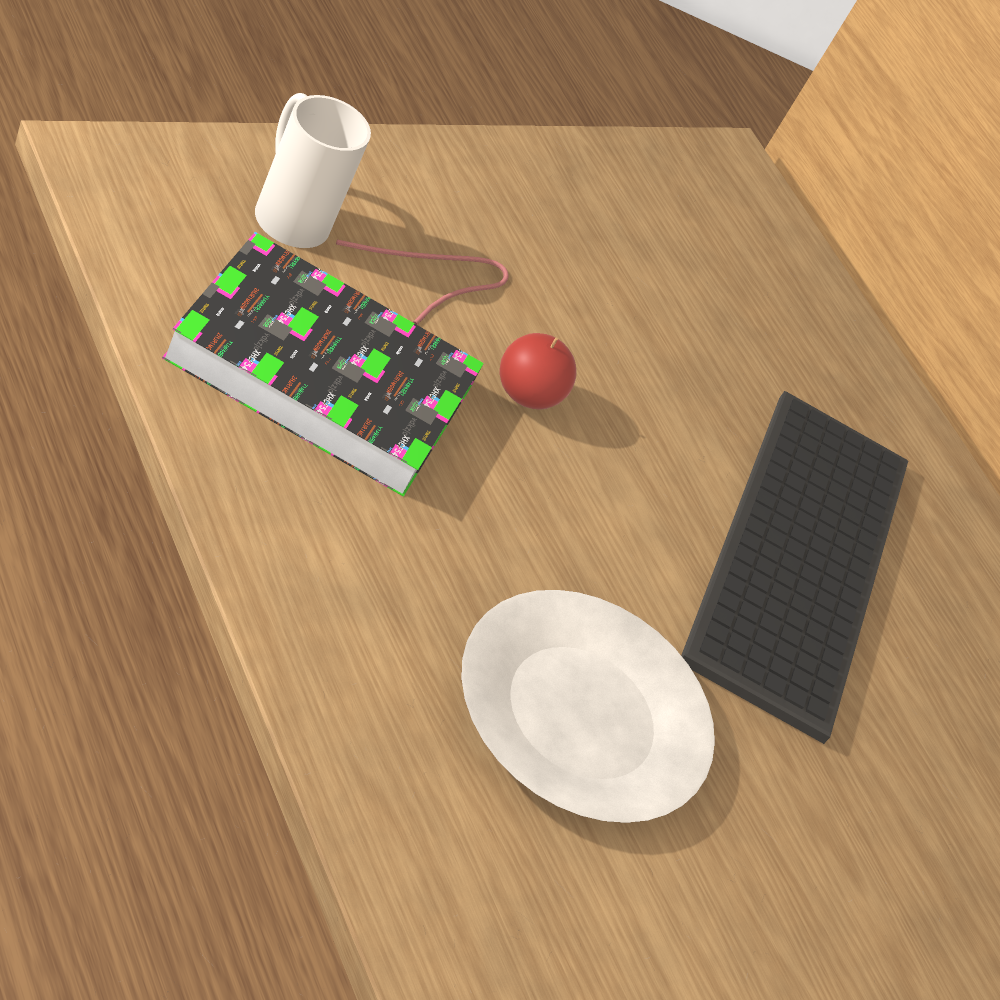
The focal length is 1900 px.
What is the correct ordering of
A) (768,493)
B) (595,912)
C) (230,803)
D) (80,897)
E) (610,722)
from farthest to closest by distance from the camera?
(230,803), (80,897), (768,493), (610,722), (595,912)

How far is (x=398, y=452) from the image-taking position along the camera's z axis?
145.9cm

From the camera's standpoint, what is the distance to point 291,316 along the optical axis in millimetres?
1511

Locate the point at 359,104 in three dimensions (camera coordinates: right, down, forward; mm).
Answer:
(-243, -684, 3288)

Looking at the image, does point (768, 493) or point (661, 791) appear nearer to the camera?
point (661, 791)

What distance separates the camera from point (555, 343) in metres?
1.56

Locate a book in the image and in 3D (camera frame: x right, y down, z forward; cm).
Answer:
[324,362], at (-13.8, -10.8, 149.2)

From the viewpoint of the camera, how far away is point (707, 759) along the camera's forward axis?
4.596ft

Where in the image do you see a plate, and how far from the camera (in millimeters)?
(588, 706), 1408 millimeters

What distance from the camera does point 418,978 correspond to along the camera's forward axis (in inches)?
47.81

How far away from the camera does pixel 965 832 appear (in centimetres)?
147.7

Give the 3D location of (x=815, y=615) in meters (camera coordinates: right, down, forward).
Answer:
(0.256, 0.094, 1.544)

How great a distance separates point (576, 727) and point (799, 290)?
0.64 meters

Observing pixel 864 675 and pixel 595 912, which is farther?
pixel 864 675

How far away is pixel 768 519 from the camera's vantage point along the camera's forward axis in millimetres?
1597

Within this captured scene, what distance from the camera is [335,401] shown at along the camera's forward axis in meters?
1.47

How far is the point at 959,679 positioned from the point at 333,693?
561 mm

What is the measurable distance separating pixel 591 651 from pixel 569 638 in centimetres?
2.0

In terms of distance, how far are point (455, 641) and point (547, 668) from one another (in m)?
0.07
